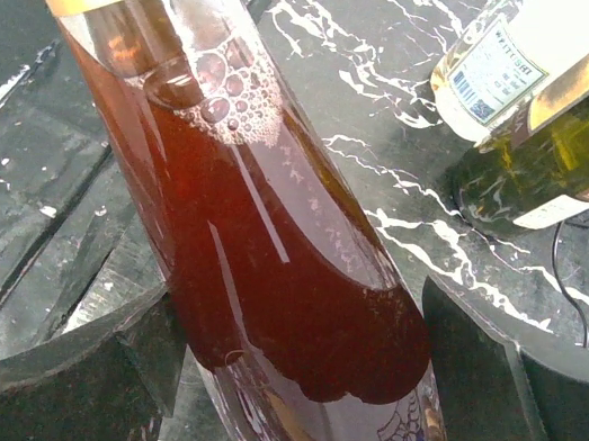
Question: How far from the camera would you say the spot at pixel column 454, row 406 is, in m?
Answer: 0.115 m

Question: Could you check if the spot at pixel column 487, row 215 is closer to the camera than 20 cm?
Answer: No

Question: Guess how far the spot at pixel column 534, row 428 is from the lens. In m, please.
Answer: 0.073 m

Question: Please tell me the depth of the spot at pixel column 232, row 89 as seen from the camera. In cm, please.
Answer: 8.6 cm

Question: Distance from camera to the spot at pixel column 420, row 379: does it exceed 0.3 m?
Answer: No

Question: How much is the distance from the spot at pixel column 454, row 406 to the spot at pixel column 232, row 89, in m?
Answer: 0.089 m

